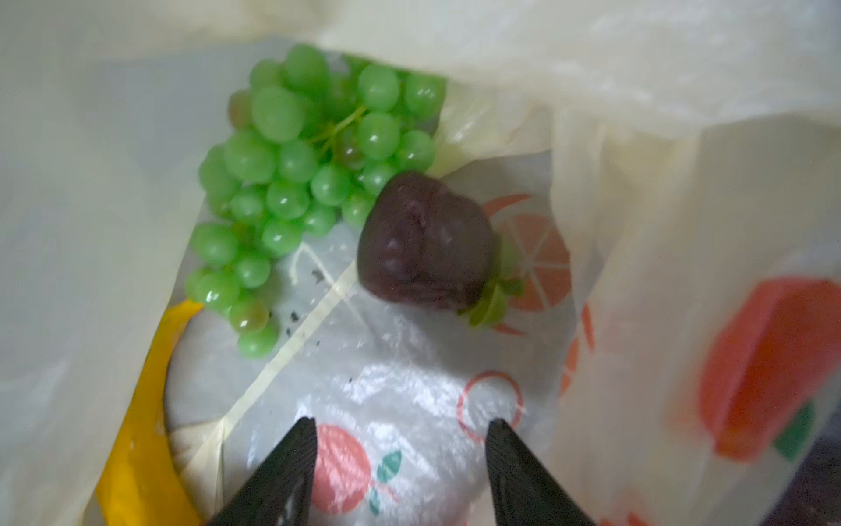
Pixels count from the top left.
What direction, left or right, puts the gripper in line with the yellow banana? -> left
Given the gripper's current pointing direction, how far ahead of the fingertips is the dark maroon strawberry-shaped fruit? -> 3.5cm
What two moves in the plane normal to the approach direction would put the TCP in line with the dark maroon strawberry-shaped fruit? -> right: 0.9cm, up: 4.7cm
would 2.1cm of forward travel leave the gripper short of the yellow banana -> yep
